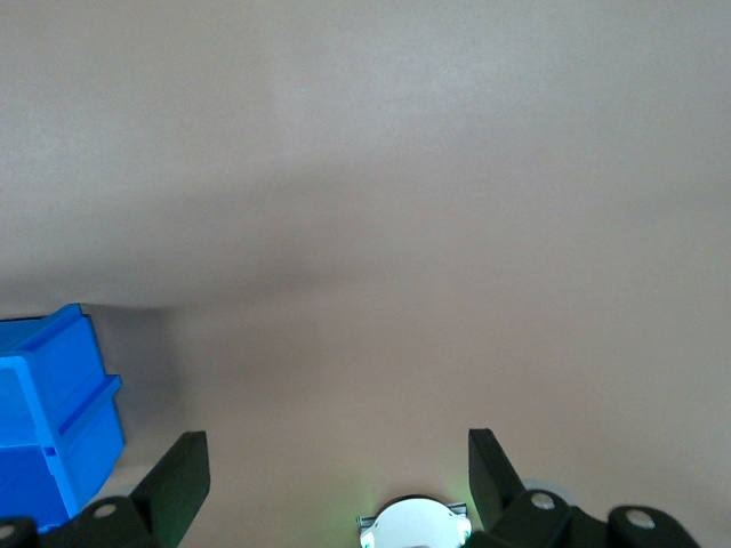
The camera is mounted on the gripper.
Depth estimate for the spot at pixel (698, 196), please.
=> Approx. 0.584 m.
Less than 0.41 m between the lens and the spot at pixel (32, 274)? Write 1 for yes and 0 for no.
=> 0
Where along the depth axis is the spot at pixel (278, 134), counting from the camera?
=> Approx. 0.541 m.
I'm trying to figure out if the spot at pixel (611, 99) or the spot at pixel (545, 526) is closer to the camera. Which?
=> The spot at pixel (545, 526).
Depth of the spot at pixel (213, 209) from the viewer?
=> Approx. 0.568 m.
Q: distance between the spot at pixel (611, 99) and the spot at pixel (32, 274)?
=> Approx. 0.783 m.
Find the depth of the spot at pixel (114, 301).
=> Approx. 0.604 m.
